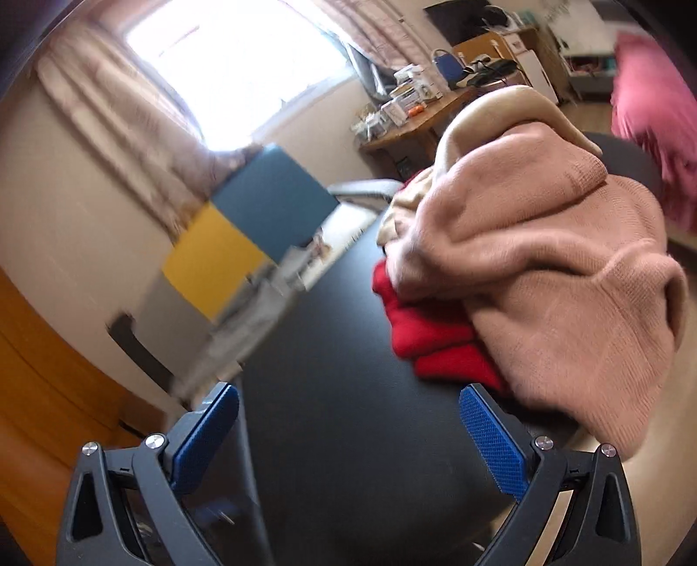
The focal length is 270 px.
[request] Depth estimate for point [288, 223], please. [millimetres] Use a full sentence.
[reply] The depth of point [288, 223] is 1066 millimetres.
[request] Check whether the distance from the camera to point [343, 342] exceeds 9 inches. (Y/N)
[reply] Y
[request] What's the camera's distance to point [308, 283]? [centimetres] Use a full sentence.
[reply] From the viewpoint of this photo, point [308, 283] is 87.9 centimetres away.
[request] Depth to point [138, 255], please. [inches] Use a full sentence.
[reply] Measured from the camera, point [138, 255] is 42.7 inches away.
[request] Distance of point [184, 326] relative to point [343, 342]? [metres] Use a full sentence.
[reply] The real-world distance between point [343, 342] and point [184, 326] is approximately 0.976 metres.
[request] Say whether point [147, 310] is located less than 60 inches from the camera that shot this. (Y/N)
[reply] Y
